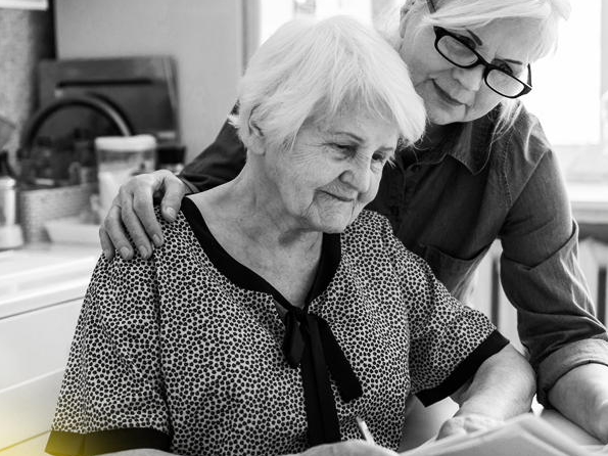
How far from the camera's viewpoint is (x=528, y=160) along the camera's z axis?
1422mm

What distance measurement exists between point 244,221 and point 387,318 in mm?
239

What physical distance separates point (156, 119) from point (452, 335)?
69.6 inches

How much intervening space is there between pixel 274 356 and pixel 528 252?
0.49m

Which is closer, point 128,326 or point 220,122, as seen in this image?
point 128,326

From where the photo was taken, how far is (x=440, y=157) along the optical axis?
4.91ft

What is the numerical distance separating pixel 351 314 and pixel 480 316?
0.22 metres

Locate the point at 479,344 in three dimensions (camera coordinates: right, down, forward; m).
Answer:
(0.25, 0.17, 1.28)

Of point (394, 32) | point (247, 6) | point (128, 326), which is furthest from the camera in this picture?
point (247, 6)

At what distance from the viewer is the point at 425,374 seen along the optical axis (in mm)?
1291

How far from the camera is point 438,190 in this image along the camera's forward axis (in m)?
1.51

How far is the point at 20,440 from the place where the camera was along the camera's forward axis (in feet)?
3.82

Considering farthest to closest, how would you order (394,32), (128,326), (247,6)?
(247,6)
(394,32)
(128,326)

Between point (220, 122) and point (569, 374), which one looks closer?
point (569, 374)

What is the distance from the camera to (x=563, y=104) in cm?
310

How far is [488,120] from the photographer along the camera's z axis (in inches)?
57.8

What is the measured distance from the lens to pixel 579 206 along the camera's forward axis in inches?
106

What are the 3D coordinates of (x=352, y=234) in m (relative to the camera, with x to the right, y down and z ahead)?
(0.07, 0.01, 1.31)

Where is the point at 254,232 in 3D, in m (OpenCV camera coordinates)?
(-0.06, 0.01, 1.20)

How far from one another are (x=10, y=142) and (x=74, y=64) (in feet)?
1.06

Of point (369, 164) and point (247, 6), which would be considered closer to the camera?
point (369, 164)

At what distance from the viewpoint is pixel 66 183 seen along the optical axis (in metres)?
2.86

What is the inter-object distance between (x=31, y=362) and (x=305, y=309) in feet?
3.72
